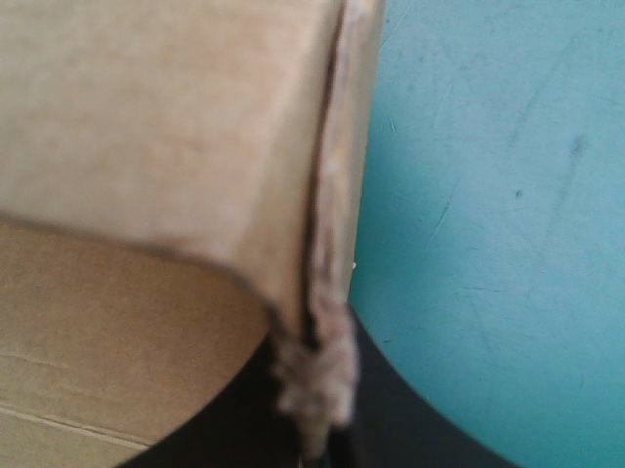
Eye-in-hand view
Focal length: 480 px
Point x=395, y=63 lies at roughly 10 inches from the camera.
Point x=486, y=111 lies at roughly 10 inches from the camera.
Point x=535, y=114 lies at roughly 10 inches from the camera.
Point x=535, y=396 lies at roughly 10 inches from the camera.
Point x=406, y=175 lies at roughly 10 inches from the camera.
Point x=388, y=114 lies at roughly 10 inches from the camera.
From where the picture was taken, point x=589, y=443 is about 10 inches away.
